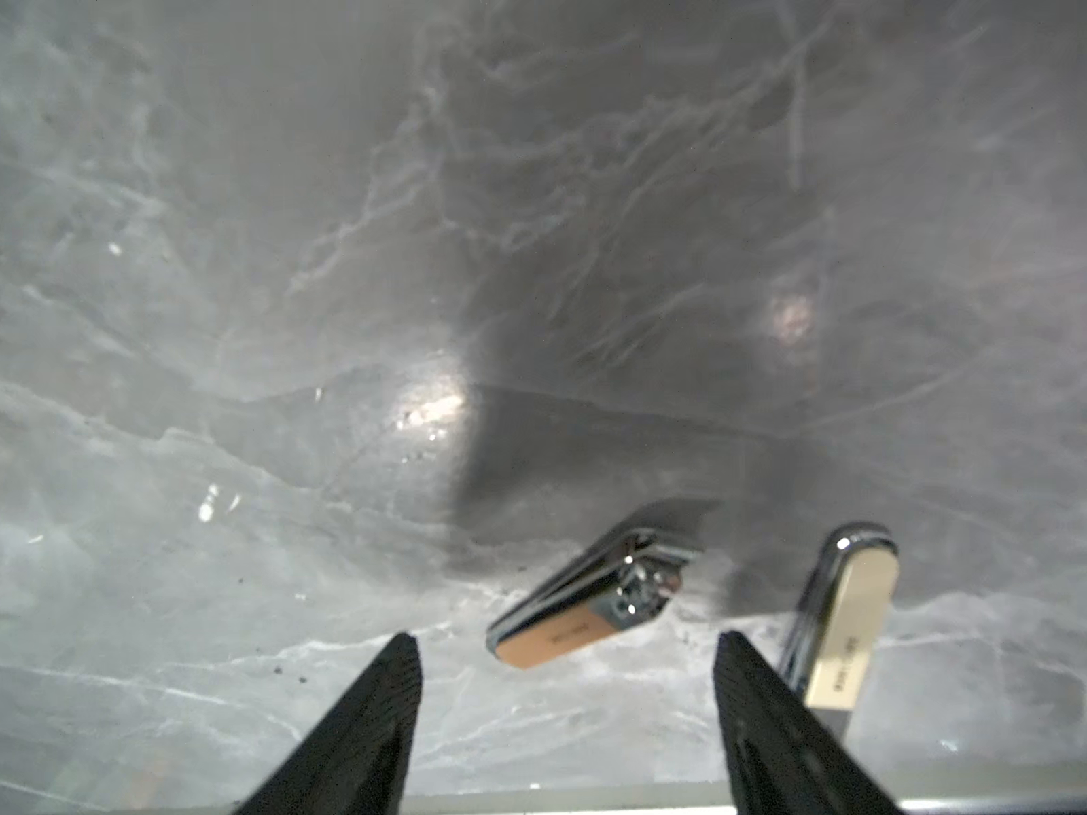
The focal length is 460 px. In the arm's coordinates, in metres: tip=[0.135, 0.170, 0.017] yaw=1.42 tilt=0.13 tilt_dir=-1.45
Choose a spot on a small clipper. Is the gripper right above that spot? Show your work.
Small clipper: pixel (617, 584)
Where the gripper would land: (550, 608)
Error right in the image ≈ 0.015 m
Error up in the image ≈ 0.009 m
Image right, in the arm's axes = (cos(yaw), sin(yaw)) = (cos(1.42), sin(1.42)) = (0.150, 0.989)
Image up, in the arm's axes = (-sin(yaw), cos(yaw)) = (-0.989, 0.150)
Move = error right · image right + error up · image up = 0.015 · (0.150, 0.989) + 0.009 · (-0.989, 0.150) = (-0.007, 0.016) m
New position = tip + move = (0.135, 0.170) + (-0.007, 0.016) = (0.128, 0.186) m
Length of the move = √((-0.007)² + 0.016²) = 0.017 m
Lined up (within 0.02 m)? 0.017 < 0.02, so yes
